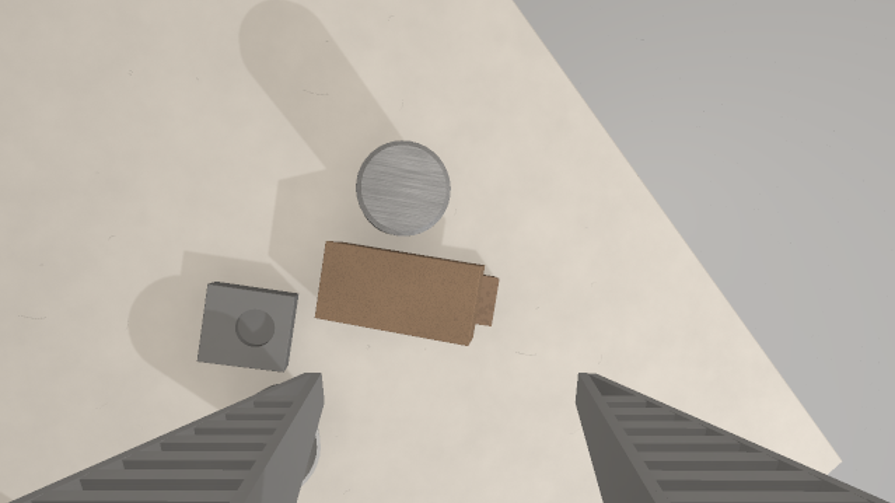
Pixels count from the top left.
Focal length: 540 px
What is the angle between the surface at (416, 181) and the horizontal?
Approximately 0 deg.
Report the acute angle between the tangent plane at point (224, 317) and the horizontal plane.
Approximately 0 deg.
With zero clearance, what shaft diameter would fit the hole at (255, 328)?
Approximately 0.03 m.
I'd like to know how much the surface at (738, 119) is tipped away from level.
Approximately 0 deg.
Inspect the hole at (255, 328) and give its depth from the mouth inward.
Approximately 0.01 m.
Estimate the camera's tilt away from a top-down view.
Approximately 8 deg.
